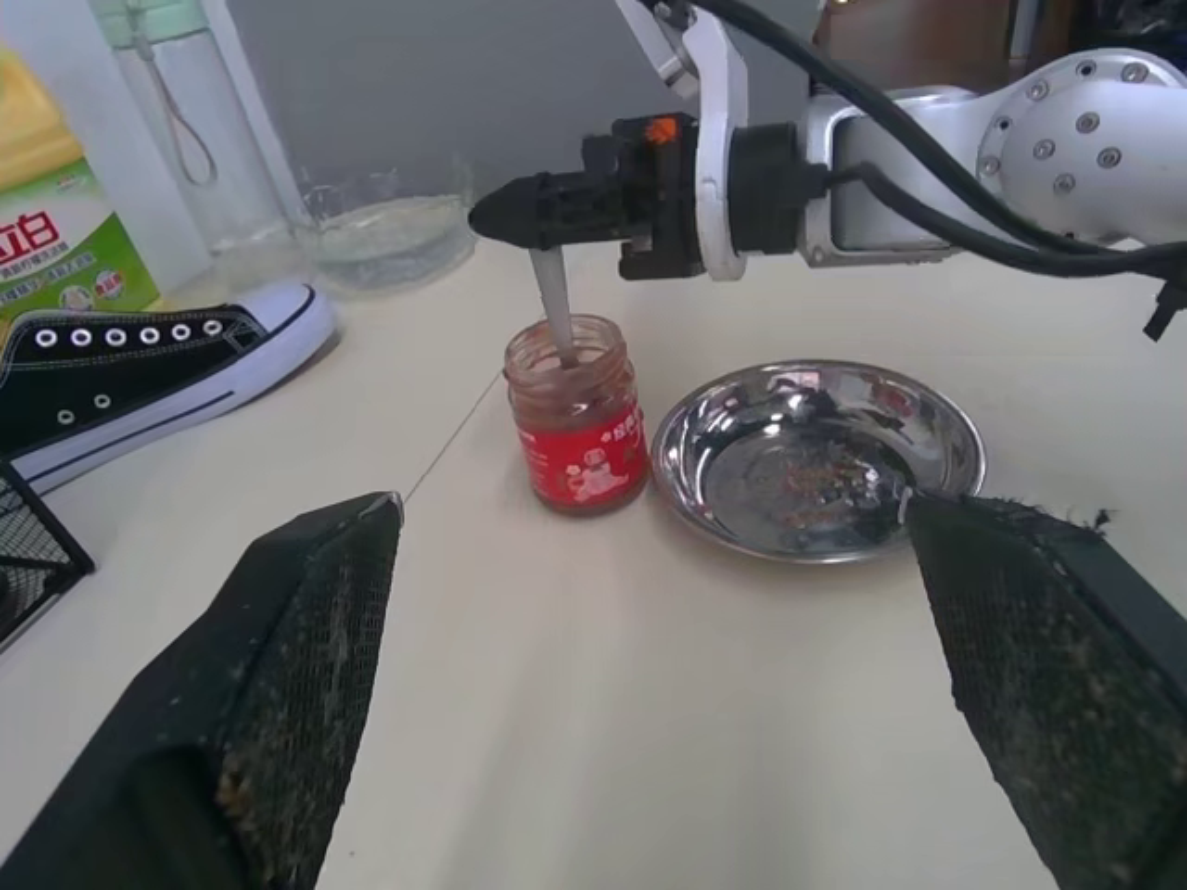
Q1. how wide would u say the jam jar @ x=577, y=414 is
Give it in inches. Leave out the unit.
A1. 2.2

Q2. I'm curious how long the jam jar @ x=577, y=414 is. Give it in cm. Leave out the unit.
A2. 8.1

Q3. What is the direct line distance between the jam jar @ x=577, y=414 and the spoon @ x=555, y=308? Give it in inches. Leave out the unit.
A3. 1.9

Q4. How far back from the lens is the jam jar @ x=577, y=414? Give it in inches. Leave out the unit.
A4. 12.9

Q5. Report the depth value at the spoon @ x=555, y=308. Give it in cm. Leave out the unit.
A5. 32.2

